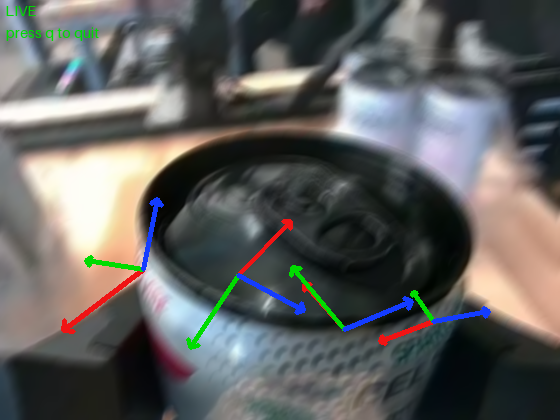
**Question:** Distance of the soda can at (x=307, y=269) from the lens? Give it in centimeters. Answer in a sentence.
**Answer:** The soda can at (x=307, y=269) lies at roughly 6.5 cm from the camera.

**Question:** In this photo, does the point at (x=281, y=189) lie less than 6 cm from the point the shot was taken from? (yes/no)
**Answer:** No

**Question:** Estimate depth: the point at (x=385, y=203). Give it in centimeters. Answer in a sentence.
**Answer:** Looking through the camera, the point at (x=385, y=203) is about 8.7 cm away.

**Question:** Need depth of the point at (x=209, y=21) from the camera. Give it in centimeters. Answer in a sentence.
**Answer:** The photo places the point at (x=209, y=21) at a depth of 46.3 cm.

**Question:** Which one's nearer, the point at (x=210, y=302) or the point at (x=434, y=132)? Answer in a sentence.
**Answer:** Out of the point at (x=210, y=302) and the point at (x=434, y=132), closest to the camera is the point at (x=210, y=302).

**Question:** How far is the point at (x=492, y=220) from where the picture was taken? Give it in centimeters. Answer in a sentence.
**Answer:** The point at (x=492, y=220) has a depth from the camera of 40.1 cm.

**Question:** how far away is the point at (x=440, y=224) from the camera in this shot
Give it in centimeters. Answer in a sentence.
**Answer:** From the lens, the point at (x=440, y=224) is about 8.0 cm away.

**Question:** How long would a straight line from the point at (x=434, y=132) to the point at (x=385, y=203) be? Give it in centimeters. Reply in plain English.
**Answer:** Straight-line distance, the point at (x=434, y=132) to the point at (x=385, y=203): 21.4 cm.

